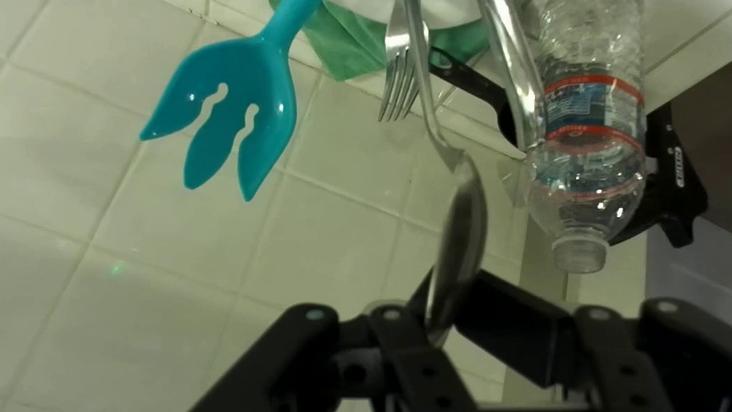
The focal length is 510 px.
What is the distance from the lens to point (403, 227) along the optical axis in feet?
1.510

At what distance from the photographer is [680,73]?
1.277 feet

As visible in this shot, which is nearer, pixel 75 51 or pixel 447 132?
pixel 75 51

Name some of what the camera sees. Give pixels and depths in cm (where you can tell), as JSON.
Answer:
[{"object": "teal pronged utensil", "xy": [244, 92], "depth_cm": 26.4}, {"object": "silver spoon", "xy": [462, 217]}, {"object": "fork", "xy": [401, 71]}, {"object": "water bottle", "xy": [584, 126]}]

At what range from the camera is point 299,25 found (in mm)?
260

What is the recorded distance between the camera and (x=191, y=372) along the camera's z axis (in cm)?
36.3

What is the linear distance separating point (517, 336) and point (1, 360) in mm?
352

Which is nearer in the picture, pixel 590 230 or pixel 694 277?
pixel 590 230

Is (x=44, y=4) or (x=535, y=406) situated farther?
(x=44, y=4)

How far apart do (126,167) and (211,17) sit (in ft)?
0.527

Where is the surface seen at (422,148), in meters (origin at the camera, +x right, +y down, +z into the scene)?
(0.055, -0.056, 0.497)

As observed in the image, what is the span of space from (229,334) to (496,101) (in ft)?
0.887

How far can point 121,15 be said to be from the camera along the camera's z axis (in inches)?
17.24

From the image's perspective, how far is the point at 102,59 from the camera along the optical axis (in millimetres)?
420

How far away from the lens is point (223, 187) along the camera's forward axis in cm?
41.7

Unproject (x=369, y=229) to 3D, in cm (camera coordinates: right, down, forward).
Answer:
(0.3, 2.1, 44.8)

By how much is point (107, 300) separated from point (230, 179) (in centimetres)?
13.0

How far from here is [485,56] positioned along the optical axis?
0.408m
